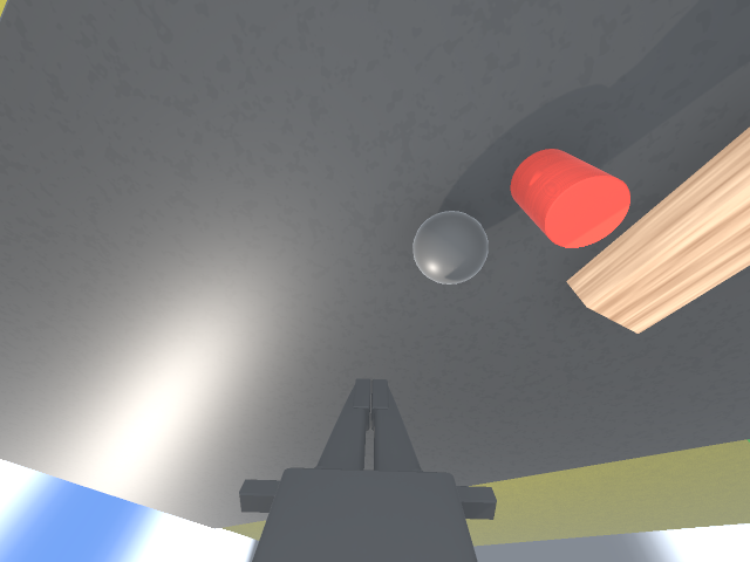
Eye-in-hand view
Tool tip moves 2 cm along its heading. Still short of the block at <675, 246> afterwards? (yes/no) no
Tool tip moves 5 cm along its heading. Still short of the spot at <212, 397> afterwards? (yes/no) yes
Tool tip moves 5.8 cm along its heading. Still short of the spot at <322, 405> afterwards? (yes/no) yes
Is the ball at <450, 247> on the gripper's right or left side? right
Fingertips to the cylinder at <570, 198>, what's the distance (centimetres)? 13.8 cm
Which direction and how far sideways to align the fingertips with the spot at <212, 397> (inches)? left 7.2 in
